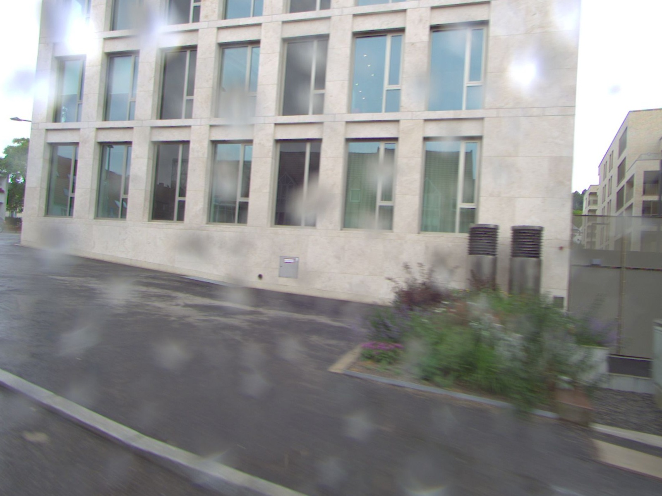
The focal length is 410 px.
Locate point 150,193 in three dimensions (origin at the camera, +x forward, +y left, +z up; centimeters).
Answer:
(1710, 742, 217)

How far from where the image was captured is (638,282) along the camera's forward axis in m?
11.7

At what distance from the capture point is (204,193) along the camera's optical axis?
633 inches

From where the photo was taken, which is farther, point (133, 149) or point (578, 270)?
point (133, 149)

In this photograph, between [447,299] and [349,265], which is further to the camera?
[349,265]

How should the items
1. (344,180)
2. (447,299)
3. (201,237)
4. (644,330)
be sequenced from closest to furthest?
(447,299) < (644,330) < (344,180) < (201,237)

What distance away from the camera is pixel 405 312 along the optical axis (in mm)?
6262

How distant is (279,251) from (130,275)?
5019 mm

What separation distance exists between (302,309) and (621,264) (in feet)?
31.2

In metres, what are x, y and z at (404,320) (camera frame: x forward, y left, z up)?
(6.26, -1.15, -1.08)

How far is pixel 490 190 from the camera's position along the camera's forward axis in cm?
1308

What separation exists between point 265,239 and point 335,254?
2.74 metres

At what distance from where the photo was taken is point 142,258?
16679 mm

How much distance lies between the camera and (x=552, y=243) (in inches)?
491

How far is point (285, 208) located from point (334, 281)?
3341mm

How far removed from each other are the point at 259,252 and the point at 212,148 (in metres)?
4.59

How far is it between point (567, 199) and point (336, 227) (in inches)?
292

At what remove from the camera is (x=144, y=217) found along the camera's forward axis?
1685cm

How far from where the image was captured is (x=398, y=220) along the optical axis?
13.8 metres

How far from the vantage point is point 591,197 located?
76.8m

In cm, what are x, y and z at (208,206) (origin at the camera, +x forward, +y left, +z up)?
(1624, 482, 157)

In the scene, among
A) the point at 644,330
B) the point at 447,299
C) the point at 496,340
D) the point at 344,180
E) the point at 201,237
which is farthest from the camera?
the point at 201,237

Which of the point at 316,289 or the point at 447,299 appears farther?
the point at 316,289
